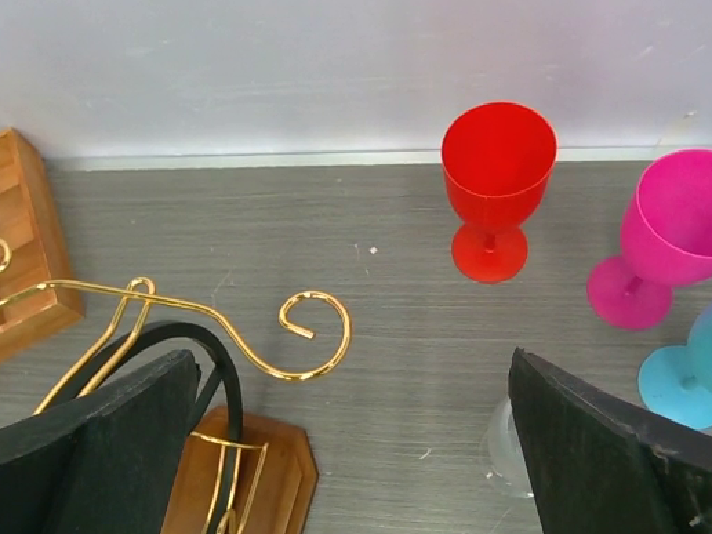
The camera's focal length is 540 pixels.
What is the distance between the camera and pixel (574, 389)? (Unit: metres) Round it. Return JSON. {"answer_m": 0.11}
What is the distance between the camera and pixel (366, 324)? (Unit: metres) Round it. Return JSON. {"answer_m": 0.53}
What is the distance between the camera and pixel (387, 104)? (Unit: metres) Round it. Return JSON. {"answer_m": 0.56}
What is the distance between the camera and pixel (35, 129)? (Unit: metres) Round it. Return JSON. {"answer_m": 0.66}
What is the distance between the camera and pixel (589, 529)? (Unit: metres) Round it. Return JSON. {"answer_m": 0.10}
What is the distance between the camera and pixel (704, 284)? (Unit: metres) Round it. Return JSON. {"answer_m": 0.50}
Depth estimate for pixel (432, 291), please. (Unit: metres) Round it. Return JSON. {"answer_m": 0.54}
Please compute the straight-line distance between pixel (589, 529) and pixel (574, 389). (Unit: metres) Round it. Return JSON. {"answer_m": 0.03}
